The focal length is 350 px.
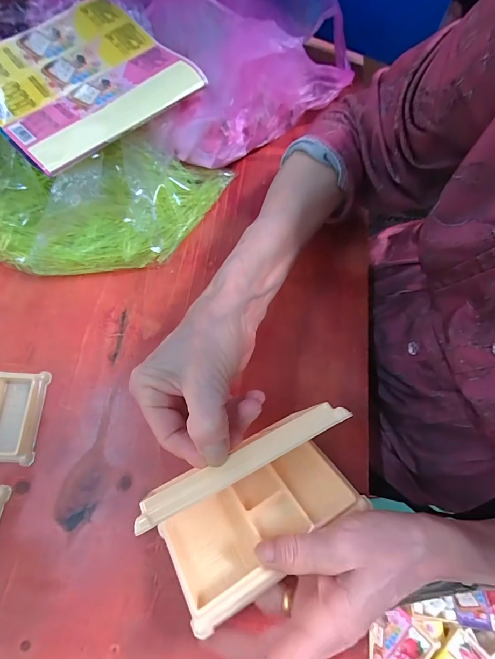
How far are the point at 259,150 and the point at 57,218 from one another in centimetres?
23.1

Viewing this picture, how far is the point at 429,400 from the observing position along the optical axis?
0.337 meters

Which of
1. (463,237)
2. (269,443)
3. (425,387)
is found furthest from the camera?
(425,387)

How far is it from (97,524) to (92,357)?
0.142 metres

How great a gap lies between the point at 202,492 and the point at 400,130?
0.277 metres

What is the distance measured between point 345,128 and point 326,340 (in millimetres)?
173

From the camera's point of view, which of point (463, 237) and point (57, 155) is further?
point (57, 155)

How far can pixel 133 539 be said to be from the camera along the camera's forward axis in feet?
0.868

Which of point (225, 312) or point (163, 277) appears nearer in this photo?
point (225, 312)

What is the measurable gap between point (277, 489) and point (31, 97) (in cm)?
40.3

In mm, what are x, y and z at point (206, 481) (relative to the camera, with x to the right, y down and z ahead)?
(-23, 85, 187)

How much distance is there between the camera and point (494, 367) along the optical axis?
0.287 m

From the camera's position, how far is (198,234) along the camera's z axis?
372 mm

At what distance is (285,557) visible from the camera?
0.663 feet

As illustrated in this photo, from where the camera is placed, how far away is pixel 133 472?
0.927ft

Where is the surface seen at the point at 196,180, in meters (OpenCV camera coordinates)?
(-0.055, -0.152, 0.367)

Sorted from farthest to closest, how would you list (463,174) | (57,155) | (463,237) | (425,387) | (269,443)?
(425,387) > (57,155) > (463,237) > (463,174) > (269,443)

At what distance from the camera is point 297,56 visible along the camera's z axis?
337 millimetres

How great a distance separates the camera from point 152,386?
7.88 inches

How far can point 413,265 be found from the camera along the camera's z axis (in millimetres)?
382

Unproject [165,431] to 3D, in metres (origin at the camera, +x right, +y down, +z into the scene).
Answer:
(-0.048, 0.060, 0.198)

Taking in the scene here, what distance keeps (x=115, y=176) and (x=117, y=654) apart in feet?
1.336

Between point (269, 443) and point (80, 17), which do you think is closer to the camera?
point (269, 443)
